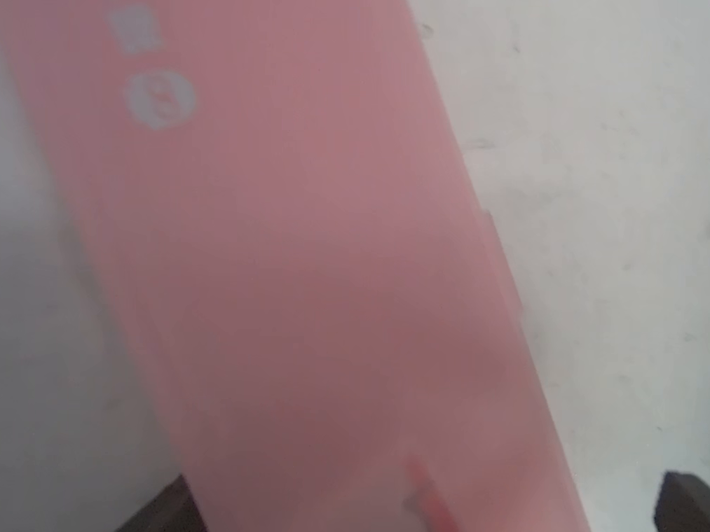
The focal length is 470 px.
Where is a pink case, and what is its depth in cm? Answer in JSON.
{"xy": [200, 18], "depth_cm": 9.7}
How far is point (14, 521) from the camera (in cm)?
8.3
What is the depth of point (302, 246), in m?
0.102
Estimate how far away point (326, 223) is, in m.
0.105
